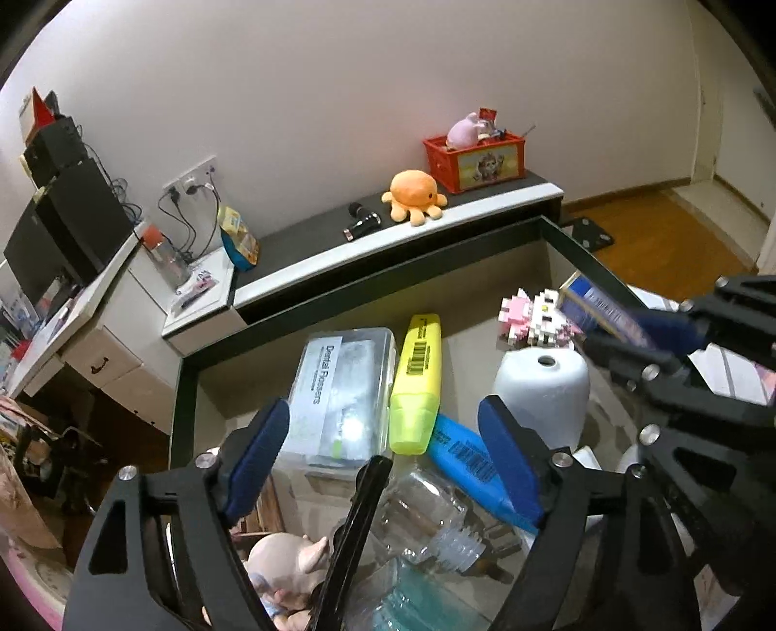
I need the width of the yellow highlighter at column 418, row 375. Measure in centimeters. around 2.5 centimeters
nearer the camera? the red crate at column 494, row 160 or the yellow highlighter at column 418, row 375 the yellow highlighter
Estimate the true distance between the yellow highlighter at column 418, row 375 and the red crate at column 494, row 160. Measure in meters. around 0.994 meters
